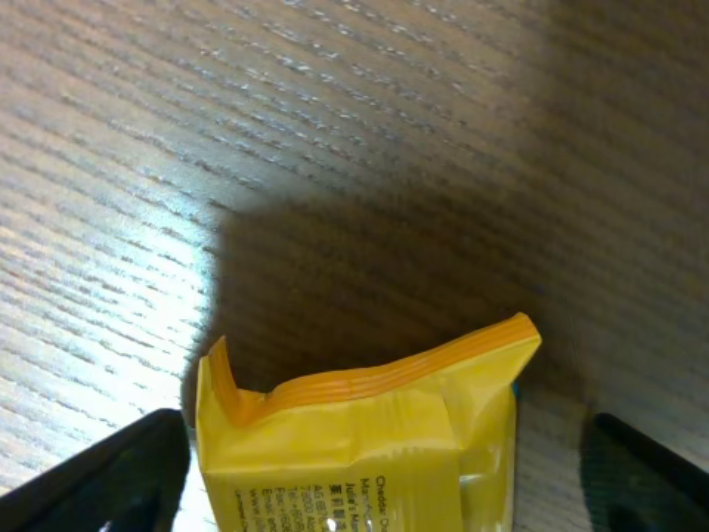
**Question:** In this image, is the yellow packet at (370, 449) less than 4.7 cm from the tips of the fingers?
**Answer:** Yes

